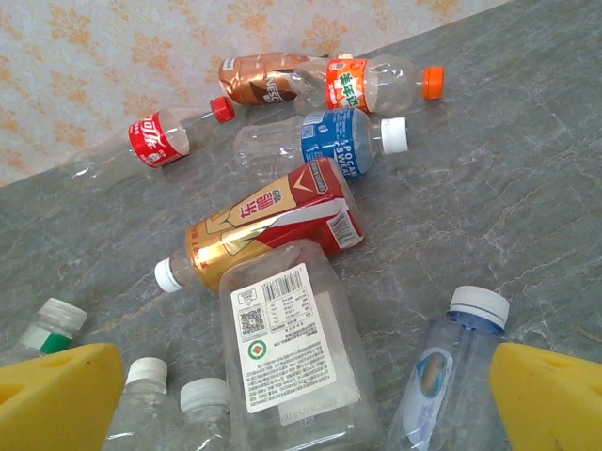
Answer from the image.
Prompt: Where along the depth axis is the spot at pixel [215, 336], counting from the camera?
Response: 319 millimetres

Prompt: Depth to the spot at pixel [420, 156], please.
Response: 344 millimetres

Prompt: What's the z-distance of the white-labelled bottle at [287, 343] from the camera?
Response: 235 millimetres

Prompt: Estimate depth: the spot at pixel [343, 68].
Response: 367 millimetres

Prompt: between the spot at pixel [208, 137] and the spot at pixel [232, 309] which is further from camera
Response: the spot at pixel [208, 137]

